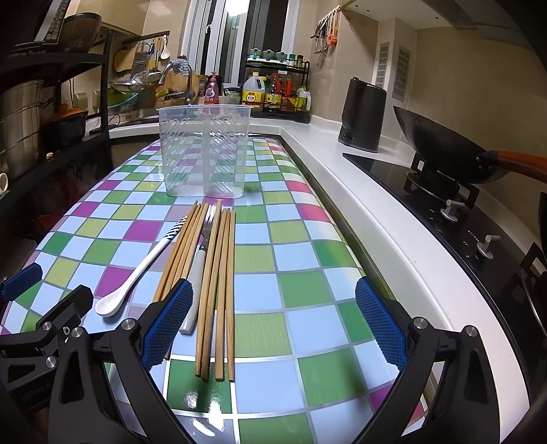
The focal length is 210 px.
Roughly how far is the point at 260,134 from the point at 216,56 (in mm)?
911

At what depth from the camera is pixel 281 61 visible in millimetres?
994

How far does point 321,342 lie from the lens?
0.16 metres

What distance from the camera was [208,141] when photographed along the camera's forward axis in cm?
30.2

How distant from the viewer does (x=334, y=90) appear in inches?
32.64

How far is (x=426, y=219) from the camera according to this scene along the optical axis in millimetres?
253

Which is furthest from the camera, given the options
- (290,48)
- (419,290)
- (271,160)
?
(290,48)

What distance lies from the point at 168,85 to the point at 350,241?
1.24 meters

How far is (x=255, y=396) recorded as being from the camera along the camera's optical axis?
0.11 meters

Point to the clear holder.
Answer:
(204, 150)

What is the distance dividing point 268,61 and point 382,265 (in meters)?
1.28

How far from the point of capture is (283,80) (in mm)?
1073

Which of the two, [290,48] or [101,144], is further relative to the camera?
[290,48]

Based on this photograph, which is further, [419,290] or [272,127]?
[272,127]

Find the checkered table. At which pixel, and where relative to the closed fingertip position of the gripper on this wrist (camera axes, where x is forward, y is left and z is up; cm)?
(307, 290), offset (7.5, -3.4, -3.2)

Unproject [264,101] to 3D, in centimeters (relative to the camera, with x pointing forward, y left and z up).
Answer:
(108.6, 5.1, 72.2)

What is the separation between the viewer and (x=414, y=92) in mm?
677

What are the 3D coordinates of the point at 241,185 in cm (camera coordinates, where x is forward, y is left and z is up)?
(35.1, 5.3, 6.5)

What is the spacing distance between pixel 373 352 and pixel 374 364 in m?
0.01
